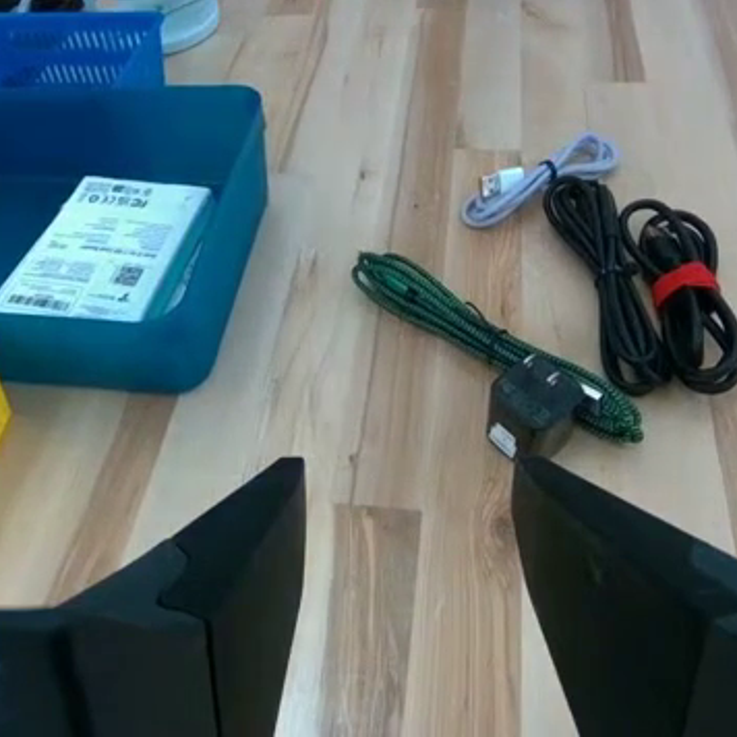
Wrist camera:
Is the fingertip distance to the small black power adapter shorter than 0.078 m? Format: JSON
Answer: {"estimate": false}
